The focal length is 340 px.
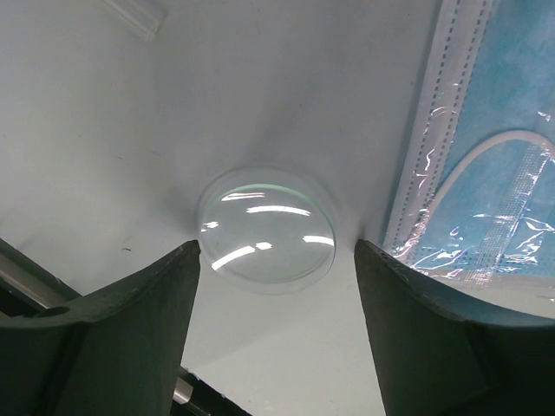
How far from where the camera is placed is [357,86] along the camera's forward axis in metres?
0.114

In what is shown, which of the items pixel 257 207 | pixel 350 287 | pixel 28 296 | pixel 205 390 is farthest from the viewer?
pixel 205 390

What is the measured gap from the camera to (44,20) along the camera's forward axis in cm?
11.2

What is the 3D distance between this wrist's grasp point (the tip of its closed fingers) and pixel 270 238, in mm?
6

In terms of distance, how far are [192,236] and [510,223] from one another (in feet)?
0.444

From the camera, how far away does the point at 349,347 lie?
7.43 inches

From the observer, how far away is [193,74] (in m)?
0.117

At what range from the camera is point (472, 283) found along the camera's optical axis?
0.513 ft

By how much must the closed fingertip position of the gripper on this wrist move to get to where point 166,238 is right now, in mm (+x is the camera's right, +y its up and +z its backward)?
(-51, 5, -8)

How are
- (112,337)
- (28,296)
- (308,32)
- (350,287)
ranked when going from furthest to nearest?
(28,296) > (350,287) > (308,32) > (112,337)

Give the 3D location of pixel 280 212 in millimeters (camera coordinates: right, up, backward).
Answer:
(0, -1, -144)

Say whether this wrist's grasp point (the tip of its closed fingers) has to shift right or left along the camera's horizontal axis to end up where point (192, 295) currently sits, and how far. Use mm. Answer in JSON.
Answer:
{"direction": "left", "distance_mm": 35}

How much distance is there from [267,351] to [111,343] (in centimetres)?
13.8

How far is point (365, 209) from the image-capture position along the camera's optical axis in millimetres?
140

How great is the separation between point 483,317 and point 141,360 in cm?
8.3

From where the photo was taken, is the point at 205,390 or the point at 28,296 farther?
the point at 205,390

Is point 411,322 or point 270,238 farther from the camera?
point 270,238

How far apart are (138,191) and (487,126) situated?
138 millimetres

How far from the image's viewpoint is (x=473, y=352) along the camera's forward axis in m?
0.059

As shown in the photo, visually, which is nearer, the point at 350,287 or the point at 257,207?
the point at 257,207

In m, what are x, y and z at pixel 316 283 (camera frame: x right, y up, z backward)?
(0.017, -0.036, -0.165)

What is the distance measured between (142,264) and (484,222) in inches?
6.19

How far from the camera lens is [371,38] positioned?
106mm

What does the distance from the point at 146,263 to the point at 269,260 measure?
62 millimetres

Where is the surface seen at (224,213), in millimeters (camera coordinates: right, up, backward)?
(-24, -1, -147)

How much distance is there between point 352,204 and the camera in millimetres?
139

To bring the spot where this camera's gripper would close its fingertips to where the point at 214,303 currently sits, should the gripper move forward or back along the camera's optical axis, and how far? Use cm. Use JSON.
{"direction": "forward", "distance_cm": 3.0}
